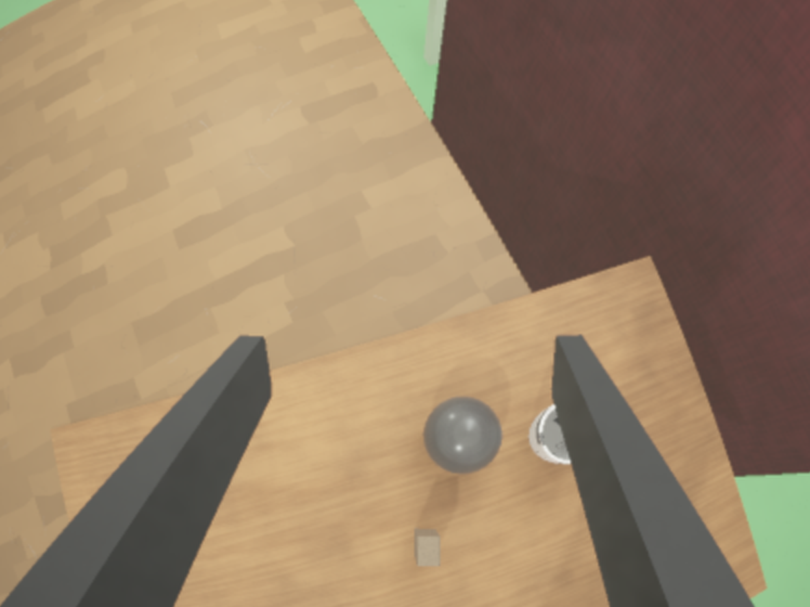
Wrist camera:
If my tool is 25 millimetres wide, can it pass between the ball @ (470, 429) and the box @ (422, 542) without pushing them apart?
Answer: Yes
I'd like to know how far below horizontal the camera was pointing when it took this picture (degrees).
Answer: 74 deg
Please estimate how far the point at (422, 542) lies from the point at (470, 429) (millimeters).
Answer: 98 millimetres
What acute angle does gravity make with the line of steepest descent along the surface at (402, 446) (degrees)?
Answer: 90 deg
